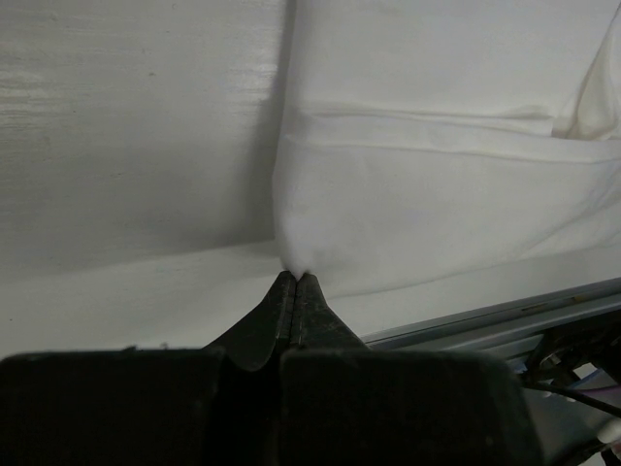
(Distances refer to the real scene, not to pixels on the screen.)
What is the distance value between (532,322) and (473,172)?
203 millimetres

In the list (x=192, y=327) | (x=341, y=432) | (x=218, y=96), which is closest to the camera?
(x=341, y=432)

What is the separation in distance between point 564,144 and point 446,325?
0.140m

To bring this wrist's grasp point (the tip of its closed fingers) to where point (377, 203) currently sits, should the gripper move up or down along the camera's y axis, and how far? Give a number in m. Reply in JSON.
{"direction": "up", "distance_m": 0.031}

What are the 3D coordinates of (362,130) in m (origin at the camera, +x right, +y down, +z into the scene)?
(0.018, -0.040, 0.141)

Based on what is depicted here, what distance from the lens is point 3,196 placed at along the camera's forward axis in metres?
0.120

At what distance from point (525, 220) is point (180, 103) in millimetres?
174

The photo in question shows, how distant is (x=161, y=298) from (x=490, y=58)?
0.165 m

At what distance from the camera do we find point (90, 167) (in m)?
0.124

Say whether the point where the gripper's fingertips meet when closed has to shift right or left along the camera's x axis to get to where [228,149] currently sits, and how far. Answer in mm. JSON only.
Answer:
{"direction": "left", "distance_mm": 24}

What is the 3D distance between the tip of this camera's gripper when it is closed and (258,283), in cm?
3.8

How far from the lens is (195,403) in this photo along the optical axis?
0.033 m

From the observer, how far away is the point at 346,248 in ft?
0.532

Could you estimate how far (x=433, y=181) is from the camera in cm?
16.3

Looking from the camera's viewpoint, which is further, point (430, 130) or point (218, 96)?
point (430, 130)

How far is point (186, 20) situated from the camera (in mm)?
108

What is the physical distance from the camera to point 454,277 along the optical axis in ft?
0.748

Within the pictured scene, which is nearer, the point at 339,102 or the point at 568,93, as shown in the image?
the point at 339,102

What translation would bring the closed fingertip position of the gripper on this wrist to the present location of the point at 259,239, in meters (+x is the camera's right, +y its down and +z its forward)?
(-0.017, -0.016, 0.015)

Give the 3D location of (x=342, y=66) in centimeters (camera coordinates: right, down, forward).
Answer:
(1.0, -5.7, 12.5)

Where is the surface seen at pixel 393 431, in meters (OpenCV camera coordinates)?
(0.006, 0.015, 0.030)

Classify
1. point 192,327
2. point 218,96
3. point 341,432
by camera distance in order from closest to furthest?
point 341,432
point 218,96
point 192,327

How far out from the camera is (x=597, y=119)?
0.173 meters

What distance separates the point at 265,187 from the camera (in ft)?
0.491

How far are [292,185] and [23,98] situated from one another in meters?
0.085

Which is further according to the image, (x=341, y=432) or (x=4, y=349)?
(x=4, y=349)
